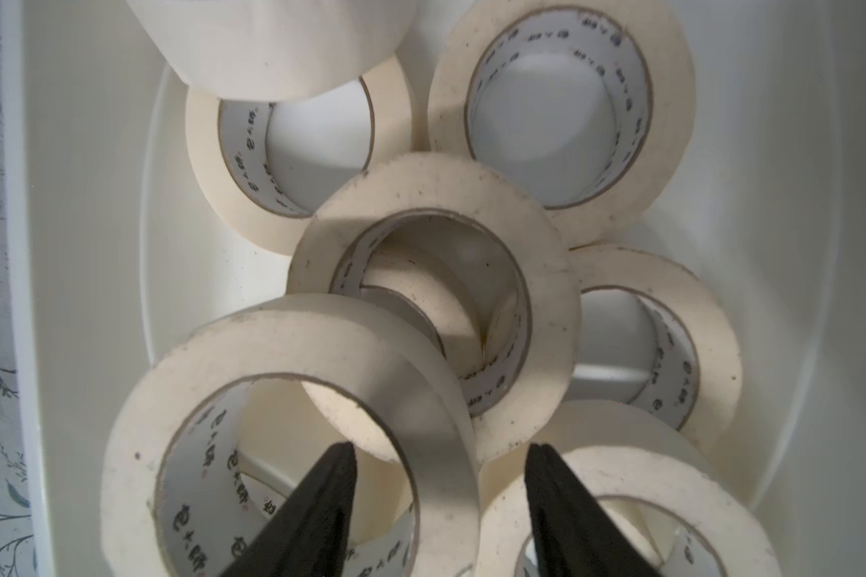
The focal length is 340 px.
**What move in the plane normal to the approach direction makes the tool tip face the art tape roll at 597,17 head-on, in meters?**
Right 0.07 m, up 0.11 m.

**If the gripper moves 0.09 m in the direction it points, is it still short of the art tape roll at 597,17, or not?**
Yep.

